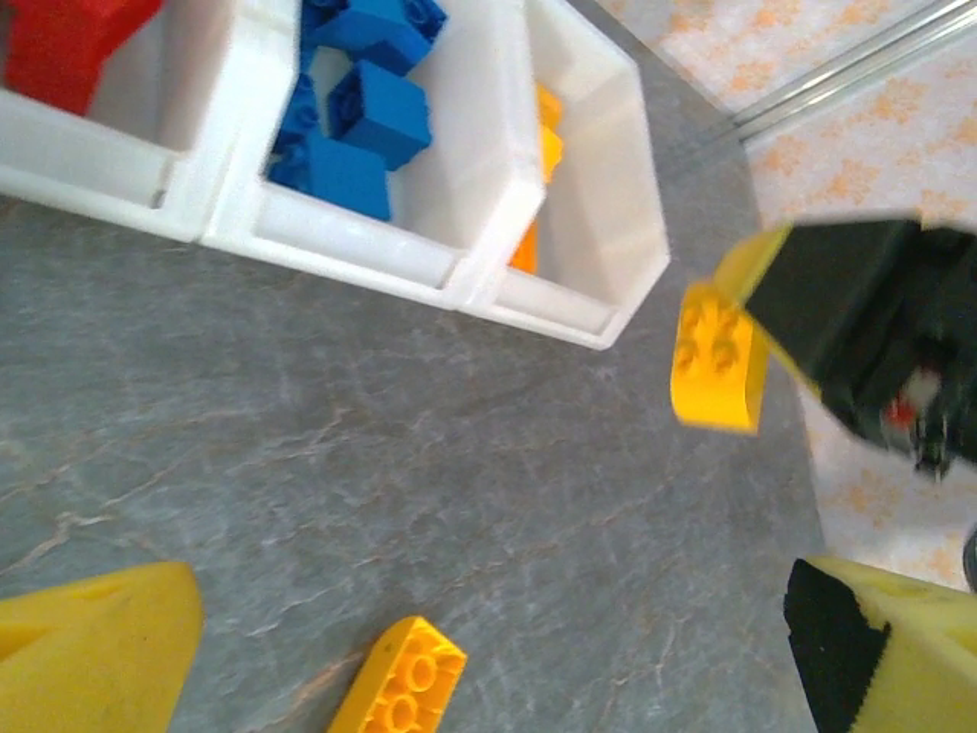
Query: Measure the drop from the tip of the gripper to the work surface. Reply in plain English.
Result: I'd estimate 15.8 cm.
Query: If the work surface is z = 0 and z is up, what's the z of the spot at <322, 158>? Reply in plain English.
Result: Its height is 3.6 cm.
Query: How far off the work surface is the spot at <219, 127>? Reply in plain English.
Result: It's 6.1 cm up.
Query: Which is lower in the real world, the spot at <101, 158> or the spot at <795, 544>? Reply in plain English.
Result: The spot at <795, 544> is lower.
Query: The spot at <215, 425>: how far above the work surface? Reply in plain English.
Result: It's 0.0 cm up.
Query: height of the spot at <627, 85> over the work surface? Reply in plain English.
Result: It's 7.6 cm up.
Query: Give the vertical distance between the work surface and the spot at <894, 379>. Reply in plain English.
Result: It's 19.0 cm up.
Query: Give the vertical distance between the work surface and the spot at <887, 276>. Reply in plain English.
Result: It's 19.3 cm up.
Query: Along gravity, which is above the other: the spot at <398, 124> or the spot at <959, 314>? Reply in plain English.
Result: The spot at <959, 314> is higher.
